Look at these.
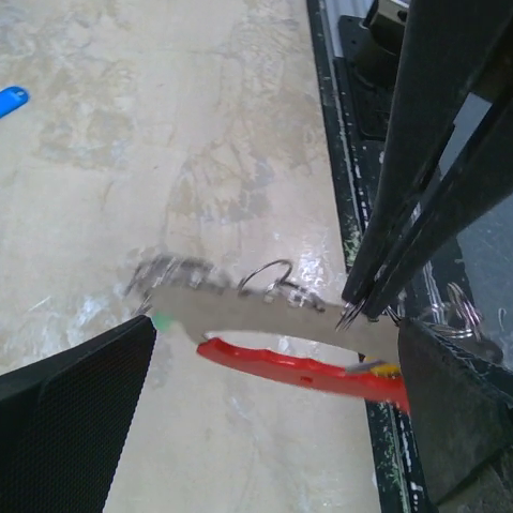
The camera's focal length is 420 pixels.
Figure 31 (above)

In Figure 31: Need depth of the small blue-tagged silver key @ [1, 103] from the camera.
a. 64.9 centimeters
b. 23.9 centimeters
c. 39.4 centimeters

c. 39.4 centimeters

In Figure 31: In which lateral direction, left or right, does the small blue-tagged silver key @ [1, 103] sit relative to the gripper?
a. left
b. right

a. left

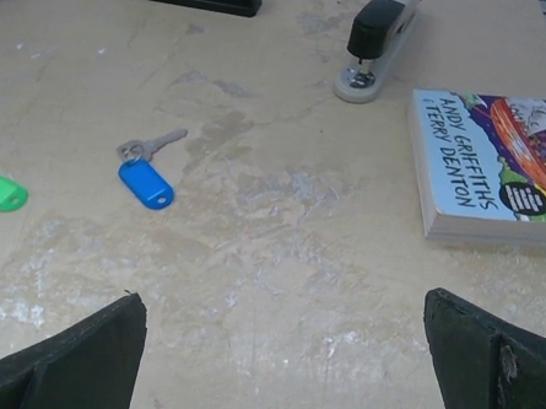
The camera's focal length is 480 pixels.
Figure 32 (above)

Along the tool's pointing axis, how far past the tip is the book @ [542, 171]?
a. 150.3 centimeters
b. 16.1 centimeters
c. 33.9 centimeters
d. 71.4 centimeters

b. 16.1 centimeters

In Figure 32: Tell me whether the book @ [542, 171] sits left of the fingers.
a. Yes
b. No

b. No

